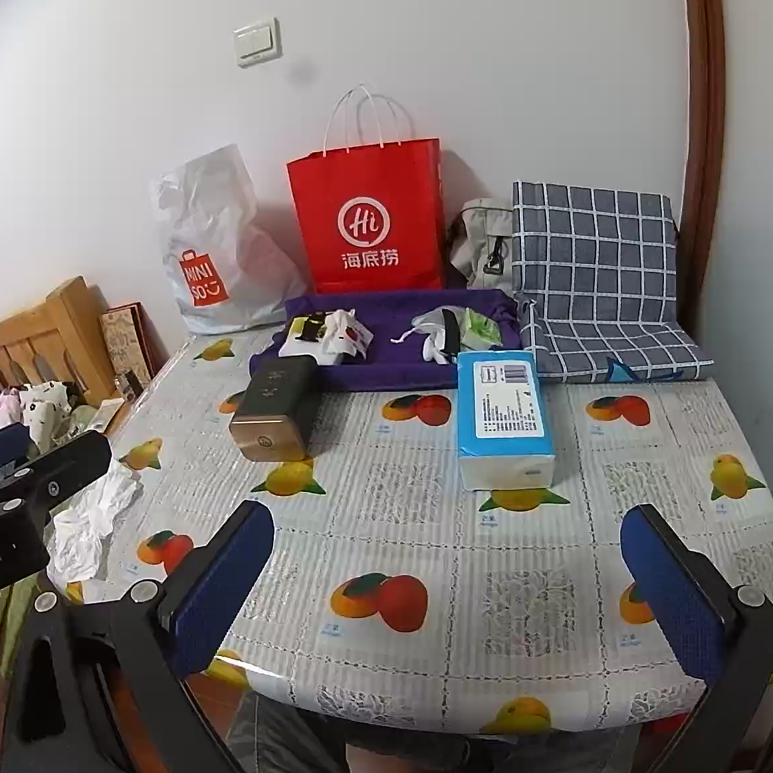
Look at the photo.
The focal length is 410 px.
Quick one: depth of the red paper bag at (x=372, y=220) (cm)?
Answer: 60.3
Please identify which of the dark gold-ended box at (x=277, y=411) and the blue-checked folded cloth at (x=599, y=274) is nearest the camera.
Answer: dark gold-ended box
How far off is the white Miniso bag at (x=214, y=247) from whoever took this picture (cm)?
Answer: 53.9
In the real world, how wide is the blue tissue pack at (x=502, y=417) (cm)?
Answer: 9.1
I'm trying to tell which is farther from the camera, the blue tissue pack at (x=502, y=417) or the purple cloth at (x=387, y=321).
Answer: purple cloth
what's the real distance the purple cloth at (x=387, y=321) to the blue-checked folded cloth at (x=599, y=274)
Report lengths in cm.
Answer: 34.1
